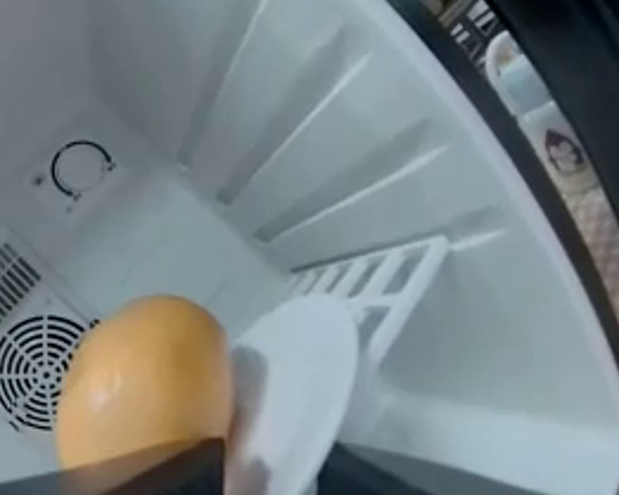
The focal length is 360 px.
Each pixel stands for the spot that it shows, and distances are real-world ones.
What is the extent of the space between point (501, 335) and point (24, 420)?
0.996 ft

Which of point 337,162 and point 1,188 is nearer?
point 337,162

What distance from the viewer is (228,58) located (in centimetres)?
13.7

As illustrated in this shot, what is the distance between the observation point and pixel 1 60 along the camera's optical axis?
12.9cm

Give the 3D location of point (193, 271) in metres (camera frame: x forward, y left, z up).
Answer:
(0.258, 0.087, -0.018)

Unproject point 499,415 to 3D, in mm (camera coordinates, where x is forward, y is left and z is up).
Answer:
(235, -142, -122)

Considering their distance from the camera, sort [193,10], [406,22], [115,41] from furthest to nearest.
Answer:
[115,41] > [193,10] > [406,22]

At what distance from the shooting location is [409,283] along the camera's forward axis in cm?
14.5

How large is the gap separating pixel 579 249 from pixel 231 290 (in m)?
0.222

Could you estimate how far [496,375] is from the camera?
199 mm

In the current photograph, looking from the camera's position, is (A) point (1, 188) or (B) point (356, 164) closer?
(B) point (356, 164)

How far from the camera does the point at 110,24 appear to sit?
0.154 m

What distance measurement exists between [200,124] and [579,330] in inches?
8.26

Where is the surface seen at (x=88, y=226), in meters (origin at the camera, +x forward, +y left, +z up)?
(0.228, 0.157, 0.017)

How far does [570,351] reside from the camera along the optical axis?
0.481 ft

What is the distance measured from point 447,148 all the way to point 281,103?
6.8 cm

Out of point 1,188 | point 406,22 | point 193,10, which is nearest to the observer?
point 406,22

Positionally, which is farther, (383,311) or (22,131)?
(22,131)

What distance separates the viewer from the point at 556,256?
0.122 m

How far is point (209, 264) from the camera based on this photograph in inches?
10.40

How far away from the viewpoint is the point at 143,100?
19.7 cm

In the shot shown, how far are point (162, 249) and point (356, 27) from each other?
0.675 ft

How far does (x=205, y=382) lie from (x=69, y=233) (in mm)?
180
